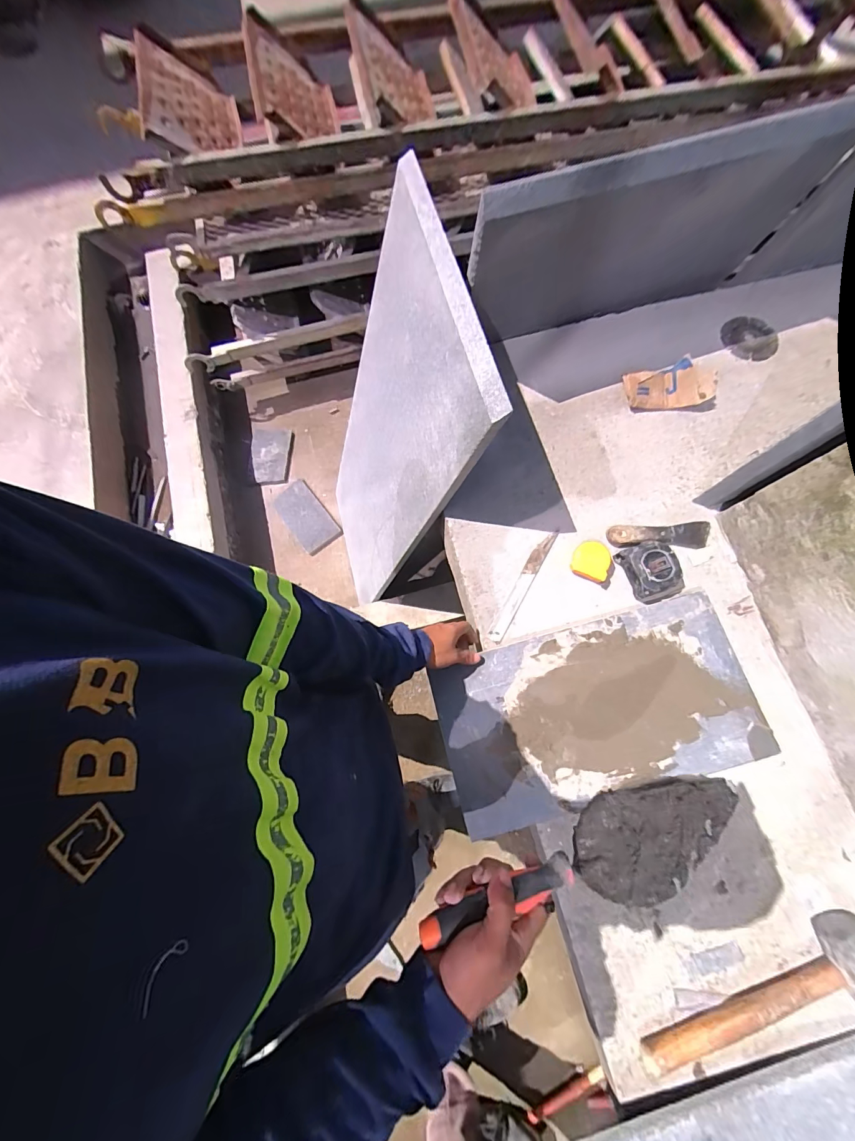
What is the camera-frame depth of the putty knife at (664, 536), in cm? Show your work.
Edge pixels: (605, 535), (709, 535)
Actual size across the view ~ 18.3 cm
Size in the image = 709 - 605 = 104 px
Focal length ~ 400 px
Distance from the camera = focal length * actual size / size in the image = 400 * 18.3 / 104 = 70.4 cm
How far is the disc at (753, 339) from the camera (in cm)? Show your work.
Edge pixels: (720, 339), (778, 339)
Actual size across the view ~ 12.5 cm
Size in the image = 778 - 720 = 58 px
Distance from the camera = focal length * actual size / size in the image = 400 * 12.5 / 58 = 86.2 cm
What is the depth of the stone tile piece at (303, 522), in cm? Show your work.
Edge pixels: (282, 489), (326, 547)
Actual size across the view ~ 26.3 cm
Size in the image = sqrt((326 - 282)**2 + (547 - 489)**2) = 73 px
Distance from the camera = focal length * actual size / size in the image = 400 * 26.3 / 73 = 144.1 cm
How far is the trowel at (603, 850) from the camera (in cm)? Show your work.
Edge pixels: (420, 942), (737, 799)
Actual size across the view ~ 32.6 cm
Size in the image = sqrt((737 - 420)**2 + (942 - 799)**2) = 348 px
Distance from the camera = focal length * actual size / size in the image = 400 * 32.6 / 348 = 37.5 cm
